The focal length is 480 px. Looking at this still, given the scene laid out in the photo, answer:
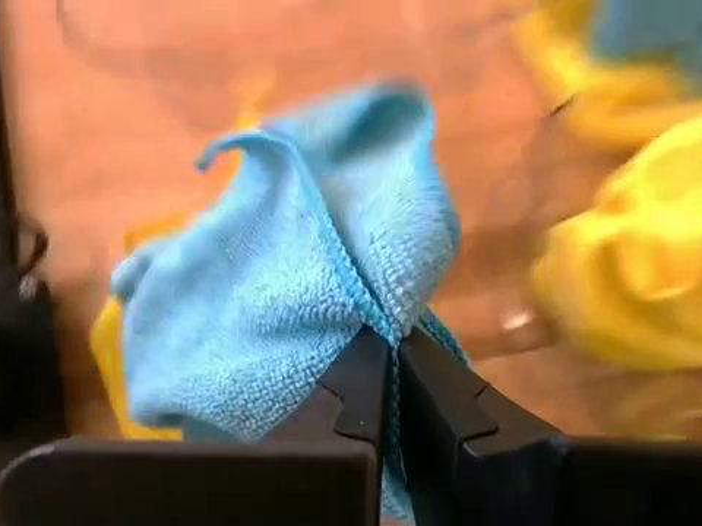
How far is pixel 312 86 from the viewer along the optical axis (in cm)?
33.3

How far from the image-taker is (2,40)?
1.053 feet

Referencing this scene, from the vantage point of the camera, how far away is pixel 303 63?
335 millimetres

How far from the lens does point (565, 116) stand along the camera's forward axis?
0.343 metres

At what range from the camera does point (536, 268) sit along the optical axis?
319 millimetres

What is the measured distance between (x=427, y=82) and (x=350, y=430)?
0.322 m

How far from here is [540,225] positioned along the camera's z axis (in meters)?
0.333

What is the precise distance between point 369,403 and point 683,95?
1.274 ft

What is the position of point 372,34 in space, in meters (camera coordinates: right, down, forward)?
(0.015, -0.165, 0.341)

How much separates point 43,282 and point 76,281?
1.9 cm

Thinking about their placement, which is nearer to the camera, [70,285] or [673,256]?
[673,256]

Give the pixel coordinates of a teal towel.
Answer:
[302, 278]

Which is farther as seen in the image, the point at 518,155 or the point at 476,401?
the point at 518,155

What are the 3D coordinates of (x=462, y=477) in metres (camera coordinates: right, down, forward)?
(0.014, 0.027, 0.059)

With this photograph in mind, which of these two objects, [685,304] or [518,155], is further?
[518,155]

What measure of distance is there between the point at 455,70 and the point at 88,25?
260 millimetres

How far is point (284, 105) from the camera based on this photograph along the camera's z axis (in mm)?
330

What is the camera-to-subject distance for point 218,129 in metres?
0.324
